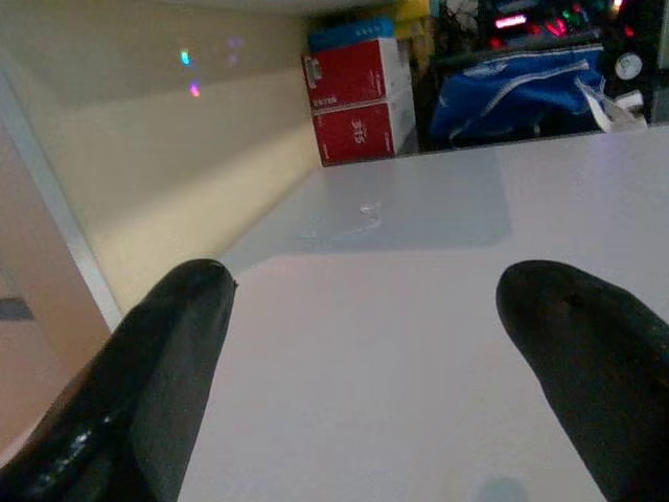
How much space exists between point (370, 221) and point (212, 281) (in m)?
0.420

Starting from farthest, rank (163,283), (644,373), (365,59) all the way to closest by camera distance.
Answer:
1. (365,59)
2. (163,283)
3. (644,373)

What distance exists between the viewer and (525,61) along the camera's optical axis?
30.50 inches

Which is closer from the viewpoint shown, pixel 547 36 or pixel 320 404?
pixel 320 404

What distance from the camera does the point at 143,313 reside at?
0.071 m

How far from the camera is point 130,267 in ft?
1.312

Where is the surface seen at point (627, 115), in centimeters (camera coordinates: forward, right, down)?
(68.9, 48.0, -21.3)

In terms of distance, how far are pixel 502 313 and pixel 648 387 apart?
41 millimetres

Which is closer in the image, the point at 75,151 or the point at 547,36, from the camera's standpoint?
the point at 75,151

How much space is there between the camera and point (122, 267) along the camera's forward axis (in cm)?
39.1

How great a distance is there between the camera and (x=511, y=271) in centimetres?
9.6

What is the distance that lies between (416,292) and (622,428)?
0.892 feet

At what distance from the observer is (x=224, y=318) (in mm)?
97

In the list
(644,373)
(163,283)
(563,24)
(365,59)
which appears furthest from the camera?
(563,24)

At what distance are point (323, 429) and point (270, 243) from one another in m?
0.297

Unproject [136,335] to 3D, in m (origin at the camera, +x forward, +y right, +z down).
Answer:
(0.066, -0.031, 0.014)

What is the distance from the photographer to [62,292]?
35.1 centimetres

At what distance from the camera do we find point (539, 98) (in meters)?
0.719

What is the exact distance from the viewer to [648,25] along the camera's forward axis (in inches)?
38.55

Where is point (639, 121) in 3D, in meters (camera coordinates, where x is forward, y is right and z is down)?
(0.667, 0.482, -0.197)

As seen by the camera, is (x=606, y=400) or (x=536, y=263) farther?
(x=536, y=263)

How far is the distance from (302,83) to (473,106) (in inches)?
12.69

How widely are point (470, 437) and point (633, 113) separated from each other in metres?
0.735
